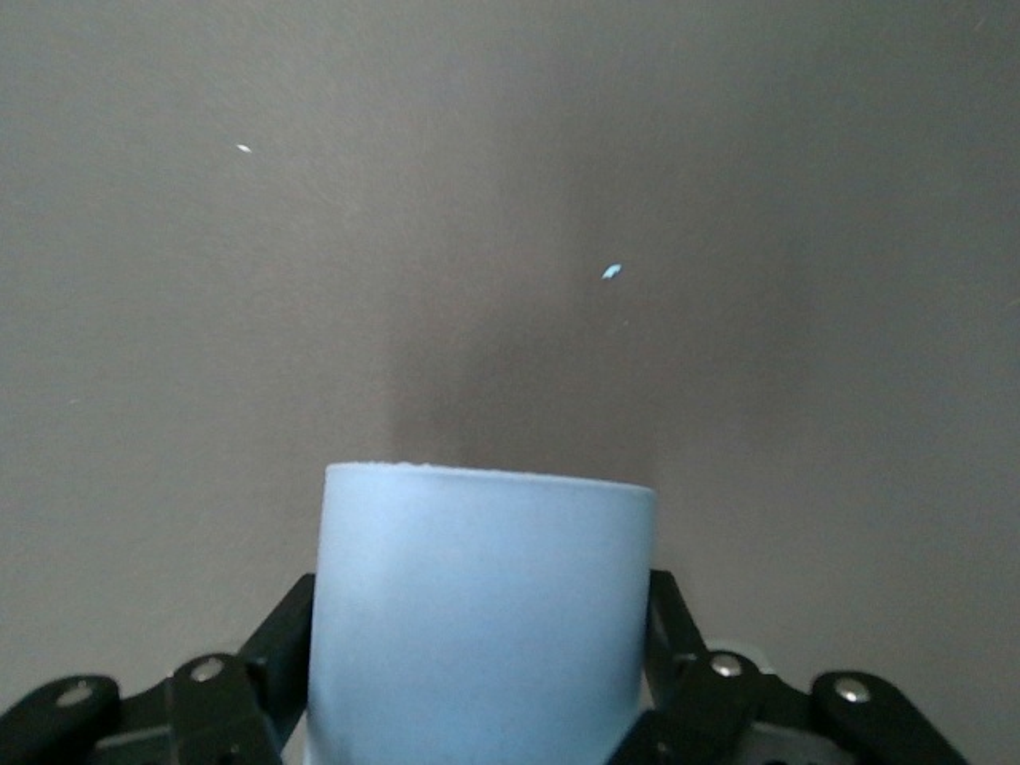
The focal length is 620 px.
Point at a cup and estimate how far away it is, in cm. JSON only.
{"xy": [483, 593], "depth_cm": 10.3}
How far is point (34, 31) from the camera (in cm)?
23.9
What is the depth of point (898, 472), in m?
0.242
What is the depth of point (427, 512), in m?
0.105
